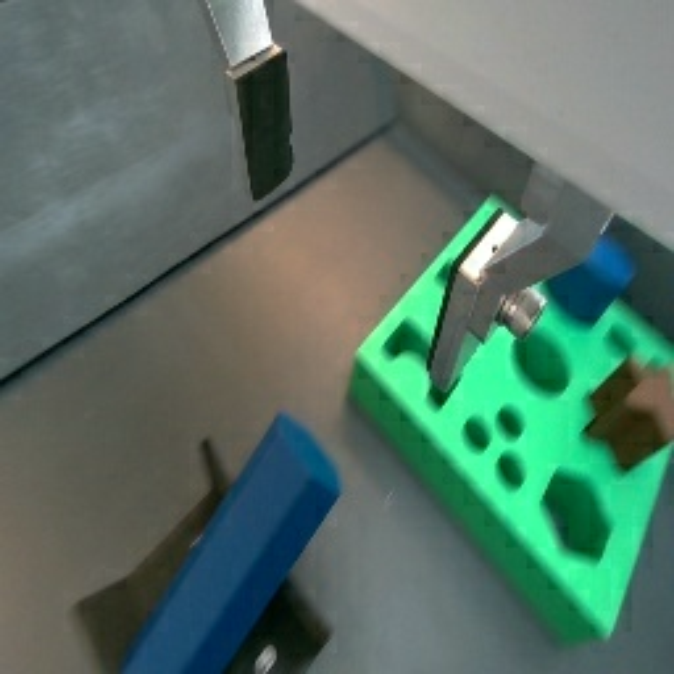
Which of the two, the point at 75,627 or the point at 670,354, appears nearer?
the point at 75,627

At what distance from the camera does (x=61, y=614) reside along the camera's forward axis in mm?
280

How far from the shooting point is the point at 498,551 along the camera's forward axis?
0.32m

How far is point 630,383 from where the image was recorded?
0.31 m

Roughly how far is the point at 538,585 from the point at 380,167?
390 millimetres

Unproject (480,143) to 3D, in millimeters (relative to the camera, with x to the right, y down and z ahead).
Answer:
(188, -180, 508)

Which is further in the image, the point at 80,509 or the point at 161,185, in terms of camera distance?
the point at 161,185

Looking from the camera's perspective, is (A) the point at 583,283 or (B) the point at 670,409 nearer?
(B) the point at 670,409

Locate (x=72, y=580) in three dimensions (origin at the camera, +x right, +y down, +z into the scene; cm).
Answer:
(-18.3, 13.0, 28.9)

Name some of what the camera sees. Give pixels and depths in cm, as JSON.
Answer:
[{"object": "bar", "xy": [251, 541], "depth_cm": 21.5}]

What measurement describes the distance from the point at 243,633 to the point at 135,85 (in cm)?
36.7

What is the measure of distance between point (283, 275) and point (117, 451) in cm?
19.9

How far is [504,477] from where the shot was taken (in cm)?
33.8

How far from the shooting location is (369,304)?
1.413 ft

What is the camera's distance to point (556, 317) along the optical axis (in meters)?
0.39

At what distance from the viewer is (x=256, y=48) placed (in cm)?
14.6

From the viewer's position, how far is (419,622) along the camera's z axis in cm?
30.6

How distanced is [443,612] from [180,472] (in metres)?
0.22
